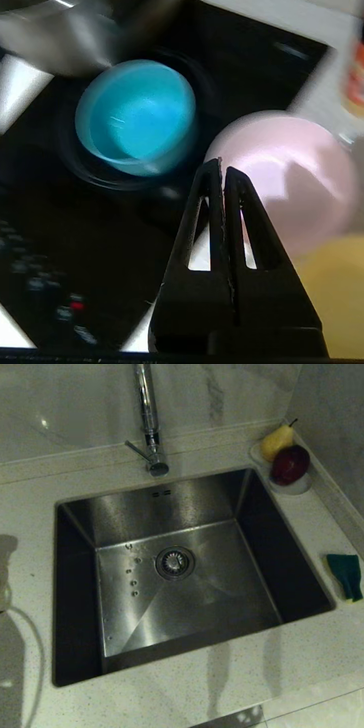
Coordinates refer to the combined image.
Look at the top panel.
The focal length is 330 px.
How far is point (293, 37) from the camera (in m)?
0.352
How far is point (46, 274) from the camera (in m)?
0.334
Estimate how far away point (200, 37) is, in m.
0.376
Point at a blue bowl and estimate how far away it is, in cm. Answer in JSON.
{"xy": [136, 115], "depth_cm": 35.9}
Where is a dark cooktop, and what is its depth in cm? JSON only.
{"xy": [31, 243], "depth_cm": 34.9}
